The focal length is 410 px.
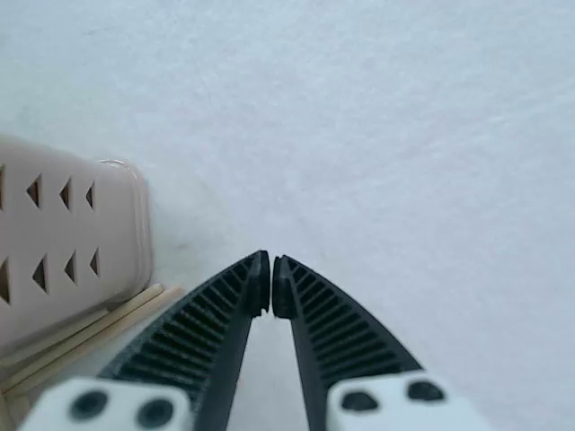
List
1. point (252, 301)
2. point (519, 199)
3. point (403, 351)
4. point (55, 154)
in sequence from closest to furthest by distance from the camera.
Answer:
1. point (403, 351)
2. point (252, 301)
3. point (55, 154)
4. point (519, 199)

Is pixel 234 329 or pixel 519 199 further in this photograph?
pixel 519 199

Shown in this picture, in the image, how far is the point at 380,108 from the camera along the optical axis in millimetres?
201

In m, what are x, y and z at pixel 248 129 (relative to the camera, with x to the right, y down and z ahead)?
(-0.017, -0.041, 0.207)

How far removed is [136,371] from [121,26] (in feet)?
0.624

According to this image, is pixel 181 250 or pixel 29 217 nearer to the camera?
pixel 29 217

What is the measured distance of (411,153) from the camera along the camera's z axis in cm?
19.9

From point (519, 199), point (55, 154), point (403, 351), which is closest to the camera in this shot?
point (403, 351)

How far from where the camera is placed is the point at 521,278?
19.3cm

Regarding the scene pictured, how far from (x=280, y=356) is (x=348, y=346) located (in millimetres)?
117

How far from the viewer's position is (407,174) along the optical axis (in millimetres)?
199

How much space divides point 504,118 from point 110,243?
0.190 meters

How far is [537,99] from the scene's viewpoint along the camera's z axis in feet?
0.635

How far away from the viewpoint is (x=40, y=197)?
137mm

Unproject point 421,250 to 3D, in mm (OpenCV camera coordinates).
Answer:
(67, 20, 198)

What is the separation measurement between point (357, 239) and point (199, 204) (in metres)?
0.081

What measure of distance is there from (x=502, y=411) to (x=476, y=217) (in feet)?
0.304

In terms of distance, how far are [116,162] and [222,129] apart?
0.057 m

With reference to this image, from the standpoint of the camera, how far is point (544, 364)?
0.192m

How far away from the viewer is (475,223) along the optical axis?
0.641ft

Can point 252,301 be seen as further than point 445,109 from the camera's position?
No

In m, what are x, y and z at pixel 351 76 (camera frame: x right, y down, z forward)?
(0.034, -0.066, 0.202)

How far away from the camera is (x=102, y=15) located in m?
0.216
